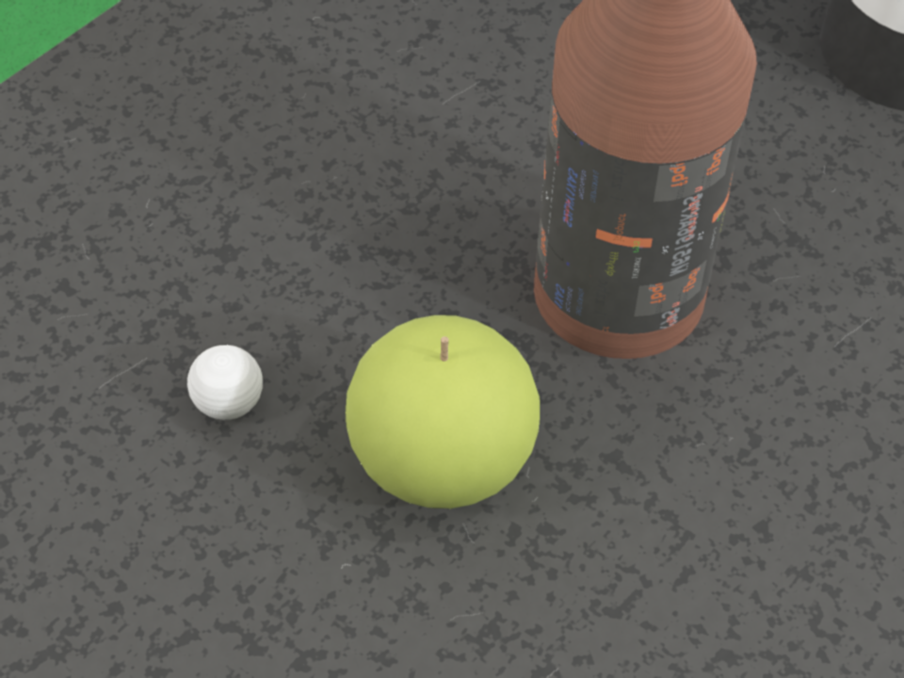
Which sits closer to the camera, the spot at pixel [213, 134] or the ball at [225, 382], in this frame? the ball at [225, 382]
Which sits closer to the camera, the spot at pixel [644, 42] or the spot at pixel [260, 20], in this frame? the spot at pixel [644, 42]
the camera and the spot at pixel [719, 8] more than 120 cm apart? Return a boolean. false
